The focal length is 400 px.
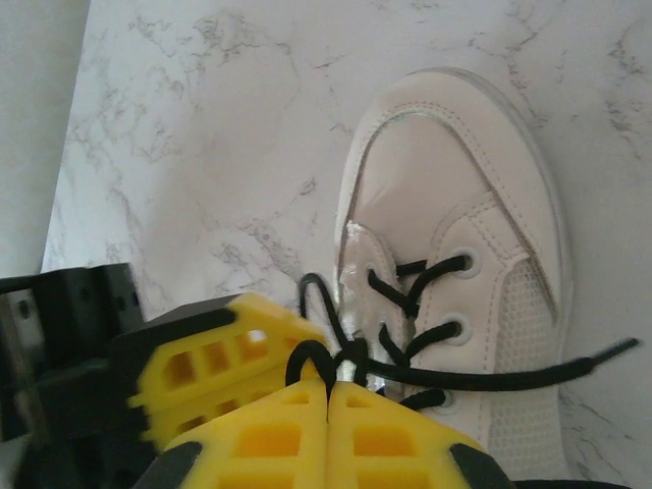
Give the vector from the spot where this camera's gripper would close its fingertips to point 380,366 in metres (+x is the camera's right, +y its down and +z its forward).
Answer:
(0.015, -0.002, 0.020)

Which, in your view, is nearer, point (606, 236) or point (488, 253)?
point (488, 253)

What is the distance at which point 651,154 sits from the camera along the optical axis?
0.432 ft

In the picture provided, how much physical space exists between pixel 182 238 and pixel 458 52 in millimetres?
238

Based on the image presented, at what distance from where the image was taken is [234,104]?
0.937ft

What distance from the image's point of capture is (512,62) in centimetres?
16.2

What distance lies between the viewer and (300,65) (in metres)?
0.244

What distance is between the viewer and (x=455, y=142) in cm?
12.8

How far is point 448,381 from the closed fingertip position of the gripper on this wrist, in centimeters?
3.5

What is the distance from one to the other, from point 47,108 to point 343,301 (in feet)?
2.004

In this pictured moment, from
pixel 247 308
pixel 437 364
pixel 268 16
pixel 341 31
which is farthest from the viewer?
pixel 268 16

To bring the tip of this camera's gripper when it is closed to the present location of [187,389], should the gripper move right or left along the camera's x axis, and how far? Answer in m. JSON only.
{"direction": "left", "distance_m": 0.043}

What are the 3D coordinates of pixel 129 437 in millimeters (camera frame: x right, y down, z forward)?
(-59, 57, 120)

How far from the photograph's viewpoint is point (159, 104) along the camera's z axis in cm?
36.1

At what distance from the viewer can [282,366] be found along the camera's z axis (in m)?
0.136

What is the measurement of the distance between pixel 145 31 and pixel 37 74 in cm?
26.6

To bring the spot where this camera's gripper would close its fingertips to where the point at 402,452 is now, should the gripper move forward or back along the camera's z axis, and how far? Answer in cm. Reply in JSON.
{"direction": "back", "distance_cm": 2.1}

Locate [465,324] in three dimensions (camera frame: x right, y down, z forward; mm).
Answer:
(39, 21, 111)

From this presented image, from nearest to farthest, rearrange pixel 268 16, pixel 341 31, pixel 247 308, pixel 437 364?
pixel 437 364 < pixel 247 308 < pixel 341 31 < pixel 268 16

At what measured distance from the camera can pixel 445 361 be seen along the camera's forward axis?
0.111m

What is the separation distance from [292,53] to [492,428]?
0.231 metres

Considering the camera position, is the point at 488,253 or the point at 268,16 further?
the point at 268,16

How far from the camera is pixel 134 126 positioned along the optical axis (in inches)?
15.43

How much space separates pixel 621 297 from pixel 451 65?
11.7 centimetres

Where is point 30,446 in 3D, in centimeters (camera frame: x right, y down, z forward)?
(-8.8, 5.9, 11.8)

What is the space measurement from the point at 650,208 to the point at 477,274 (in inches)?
2.76
